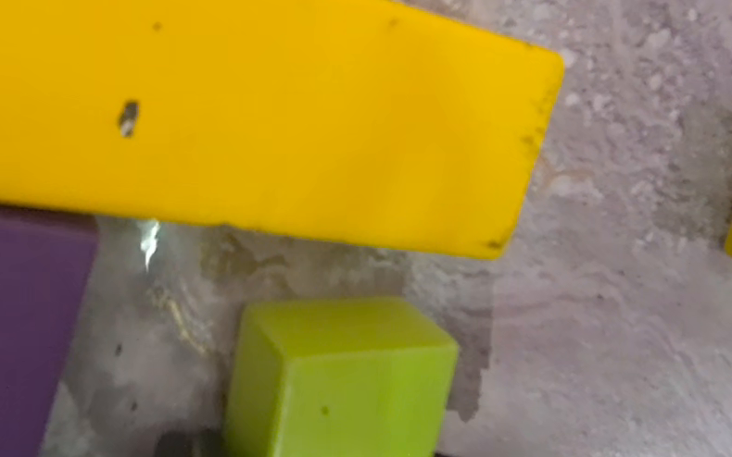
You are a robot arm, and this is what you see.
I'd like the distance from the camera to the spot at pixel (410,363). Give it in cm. 9.9 cm
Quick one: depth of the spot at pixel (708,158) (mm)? 152 mm
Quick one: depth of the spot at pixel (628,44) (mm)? 126 mm
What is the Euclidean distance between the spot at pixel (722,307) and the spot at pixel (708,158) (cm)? 3.8 cm
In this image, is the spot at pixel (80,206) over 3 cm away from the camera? Yes
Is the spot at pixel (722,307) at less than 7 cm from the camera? No
